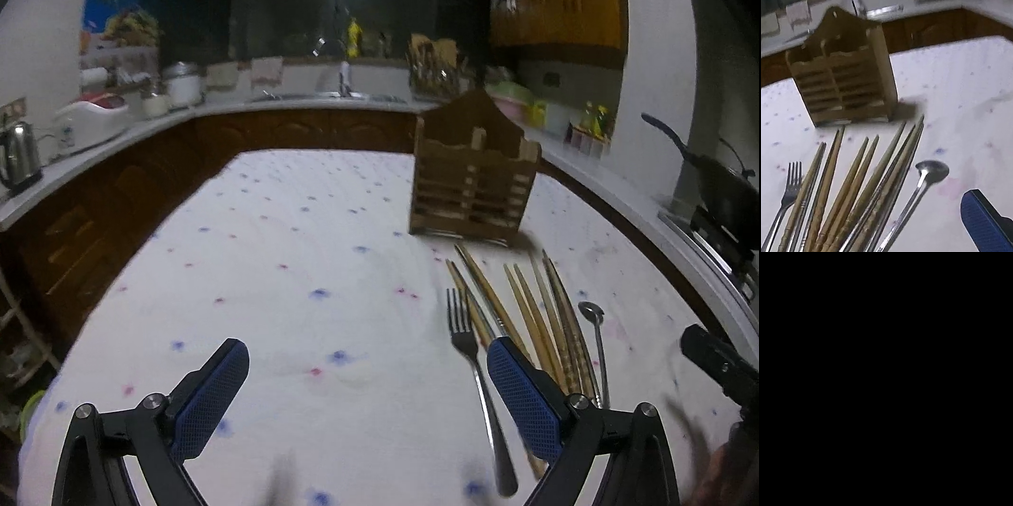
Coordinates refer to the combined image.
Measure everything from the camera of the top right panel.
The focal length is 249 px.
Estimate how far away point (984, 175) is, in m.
0.22
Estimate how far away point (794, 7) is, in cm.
187.4
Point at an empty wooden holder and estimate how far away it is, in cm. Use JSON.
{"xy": [849, 75], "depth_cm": 35.6}
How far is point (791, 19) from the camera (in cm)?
193.4
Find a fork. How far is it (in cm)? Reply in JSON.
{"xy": [790, 192], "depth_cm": 28.7}
